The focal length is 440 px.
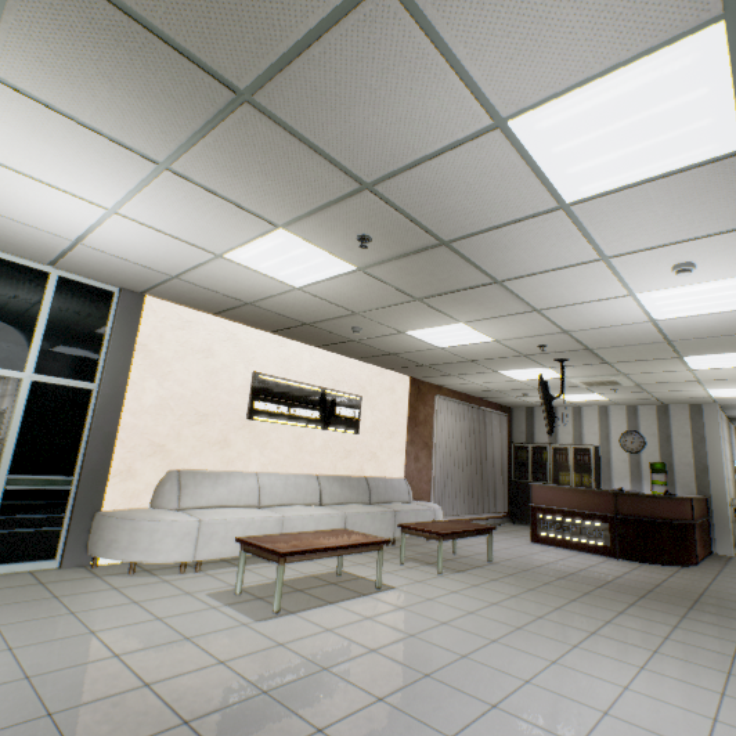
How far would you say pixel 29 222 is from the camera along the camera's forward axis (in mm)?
4004

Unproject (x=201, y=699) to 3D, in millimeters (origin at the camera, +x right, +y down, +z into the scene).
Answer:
(-967, 1915, 2631)

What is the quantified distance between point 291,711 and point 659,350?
21.3 feet

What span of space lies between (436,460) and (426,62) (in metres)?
9.06

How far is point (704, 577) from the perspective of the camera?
23.6ft

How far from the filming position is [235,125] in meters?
2.58

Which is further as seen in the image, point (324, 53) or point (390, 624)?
point (390, 624)

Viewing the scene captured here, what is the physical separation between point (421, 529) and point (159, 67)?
5.86 meters

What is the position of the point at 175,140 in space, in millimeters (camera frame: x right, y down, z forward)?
(-1223, -1446, 2758)

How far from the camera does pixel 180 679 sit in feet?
9.27

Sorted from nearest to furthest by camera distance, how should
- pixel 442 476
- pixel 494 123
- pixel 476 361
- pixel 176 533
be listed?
pixel 494 123 < pixel 176 533 < pixel 476 361 < pixel 442 476

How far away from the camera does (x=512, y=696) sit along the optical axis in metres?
2.95

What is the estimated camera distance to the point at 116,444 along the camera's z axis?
17.8 feet

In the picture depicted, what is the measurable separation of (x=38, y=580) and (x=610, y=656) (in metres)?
5.35

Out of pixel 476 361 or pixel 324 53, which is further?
pixel 476 361

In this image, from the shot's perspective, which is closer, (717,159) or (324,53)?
(324,53)

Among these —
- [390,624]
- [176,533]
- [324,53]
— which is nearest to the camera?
[324,53]

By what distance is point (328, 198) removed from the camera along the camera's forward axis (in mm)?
3266

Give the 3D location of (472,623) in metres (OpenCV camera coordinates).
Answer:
(0.98, 2.40, 4.25)

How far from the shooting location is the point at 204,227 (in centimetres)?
386

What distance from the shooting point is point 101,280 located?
5361 mm

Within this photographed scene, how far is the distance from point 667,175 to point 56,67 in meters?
3.57

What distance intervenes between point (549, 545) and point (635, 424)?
4.51 m
